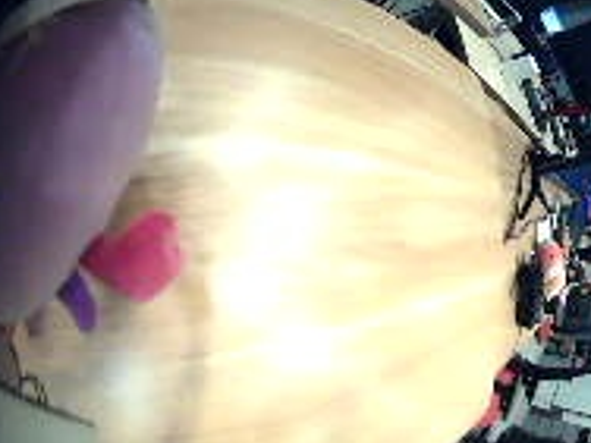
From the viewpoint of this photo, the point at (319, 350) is 19.4 centimetres away.
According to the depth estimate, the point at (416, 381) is 22.9 centimetres from the camera.
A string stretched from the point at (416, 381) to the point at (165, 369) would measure 27.9 centimetres.
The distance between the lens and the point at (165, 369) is 15.2 centimetres.
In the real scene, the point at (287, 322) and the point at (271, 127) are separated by 16.4 centimetres, point to point.
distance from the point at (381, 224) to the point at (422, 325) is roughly 13.8 centimetres
